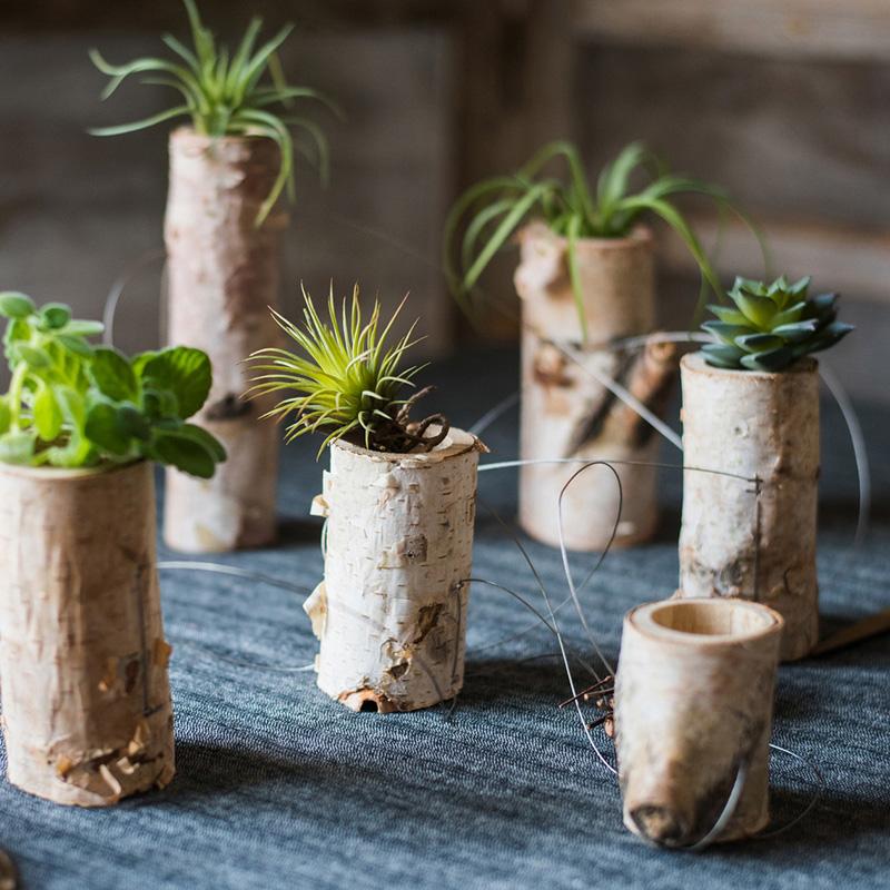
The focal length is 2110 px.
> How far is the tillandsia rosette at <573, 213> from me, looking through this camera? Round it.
The tillandsia rosette at <573, 213> has a depth from the camera of 81 centimetres.
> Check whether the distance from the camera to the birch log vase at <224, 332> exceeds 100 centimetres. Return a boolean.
false
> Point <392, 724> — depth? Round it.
The z-distance from the camera to point <392, 724> is 68 centimetres.
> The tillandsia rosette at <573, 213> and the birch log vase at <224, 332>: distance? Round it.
As the crow flies, the tillandsia rosette at <573, 213> to the birch log vase at <224, 332> is 14 centimetres.
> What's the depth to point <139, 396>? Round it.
The z-distance from the camera to point <139, 396> is 61 centimetres.
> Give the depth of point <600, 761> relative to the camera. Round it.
Point <600, 761> has a depth from the camera of 66 centimetres.
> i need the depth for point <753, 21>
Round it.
Measured from the camera, point <753, 21> is 104 centimetres away.
